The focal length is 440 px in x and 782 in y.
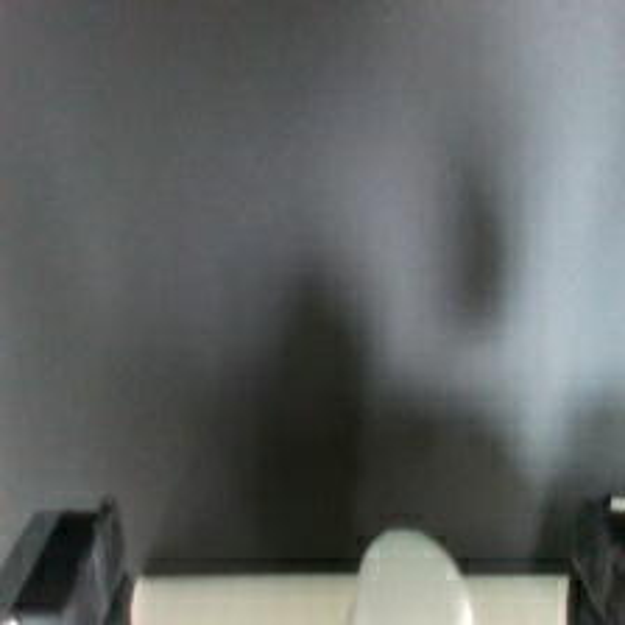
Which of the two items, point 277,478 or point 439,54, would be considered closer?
point 439,54

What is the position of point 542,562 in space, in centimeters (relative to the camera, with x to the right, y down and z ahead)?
(6.1, 3.9, 11.9)

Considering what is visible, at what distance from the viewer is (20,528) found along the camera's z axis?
108mm

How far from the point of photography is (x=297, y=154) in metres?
0.090

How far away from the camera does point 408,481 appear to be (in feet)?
0.362

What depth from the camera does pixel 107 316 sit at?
0.315 feet

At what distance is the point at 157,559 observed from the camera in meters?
0.112

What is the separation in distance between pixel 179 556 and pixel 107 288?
4.3 centimetres

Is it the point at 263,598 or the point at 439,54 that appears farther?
the point at 263,598

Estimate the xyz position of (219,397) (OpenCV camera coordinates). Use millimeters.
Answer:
(-23, 12, 102)

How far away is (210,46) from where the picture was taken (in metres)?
0.084

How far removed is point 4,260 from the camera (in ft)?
0.301

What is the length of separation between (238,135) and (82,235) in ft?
0.114

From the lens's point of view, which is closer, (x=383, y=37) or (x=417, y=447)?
(x=383, y=37)

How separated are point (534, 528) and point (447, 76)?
72 millimetres

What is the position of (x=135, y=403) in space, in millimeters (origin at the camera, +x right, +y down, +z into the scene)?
(-42, 12, 101)

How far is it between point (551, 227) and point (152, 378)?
90 mm

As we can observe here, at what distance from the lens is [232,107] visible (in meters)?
0.087

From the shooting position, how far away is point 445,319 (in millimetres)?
100

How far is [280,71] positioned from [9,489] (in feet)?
0.280
